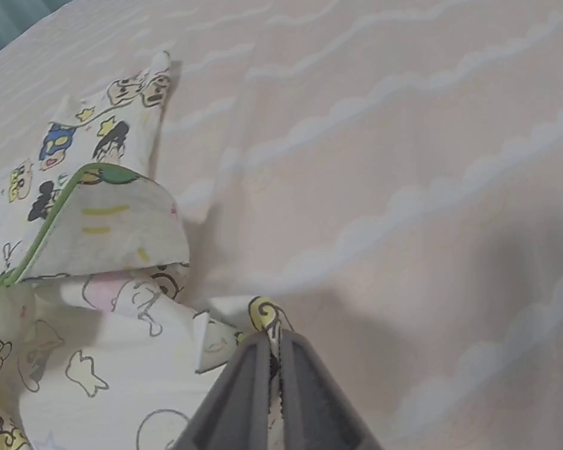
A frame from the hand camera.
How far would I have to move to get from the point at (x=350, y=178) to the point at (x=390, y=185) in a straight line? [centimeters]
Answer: Roughly 2.2cm.
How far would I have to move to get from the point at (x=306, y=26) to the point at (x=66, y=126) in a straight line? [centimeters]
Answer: Roughly 25.5cm.
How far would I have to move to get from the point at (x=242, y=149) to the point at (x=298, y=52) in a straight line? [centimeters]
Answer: Roughly 10.8cm.
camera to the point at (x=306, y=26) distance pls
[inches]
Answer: It's 9.8in away.
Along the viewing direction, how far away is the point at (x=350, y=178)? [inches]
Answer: 6.4in from the camera.
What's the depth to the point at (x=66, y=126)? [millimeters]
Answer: That's 257mm.
